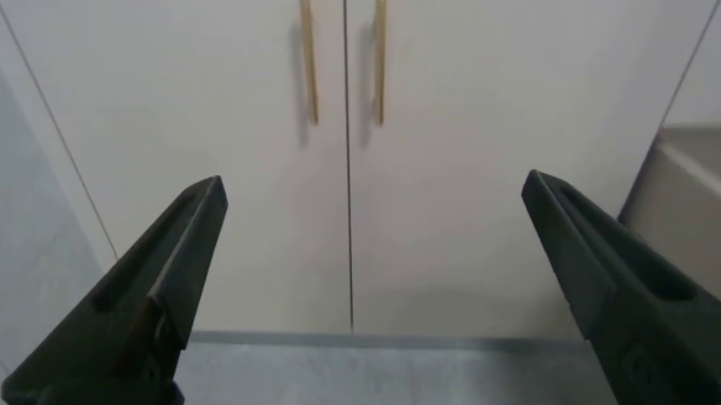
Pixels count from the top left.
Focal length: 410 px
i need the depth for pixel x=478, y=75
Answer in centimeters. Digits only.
46

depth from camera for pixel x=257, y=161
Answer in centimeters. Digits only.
53

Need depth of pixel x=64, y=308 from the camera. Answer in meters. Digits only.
0.57

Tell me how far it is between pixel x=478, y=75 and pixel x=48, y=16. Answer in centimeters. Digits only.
48

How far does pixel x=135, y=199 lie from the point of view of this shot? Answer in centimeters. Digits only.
57

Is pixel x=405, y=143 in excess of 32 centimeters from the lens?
yes

